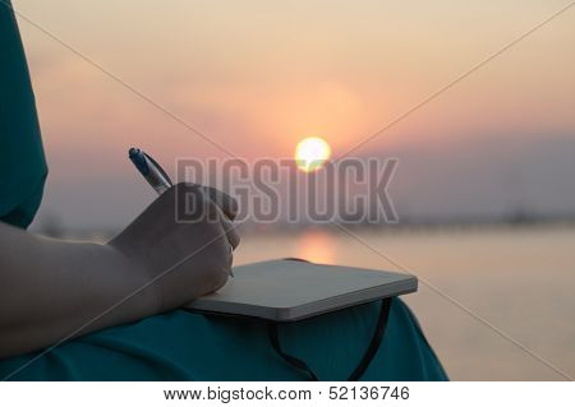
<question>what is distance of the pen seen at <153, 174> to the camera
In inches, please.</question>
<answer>37.5</answer>
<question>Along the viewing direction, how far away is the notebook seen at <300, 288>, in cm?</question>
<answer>88.8</answer>
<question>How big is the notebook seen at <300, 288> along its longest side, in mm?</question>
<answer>188</answer>
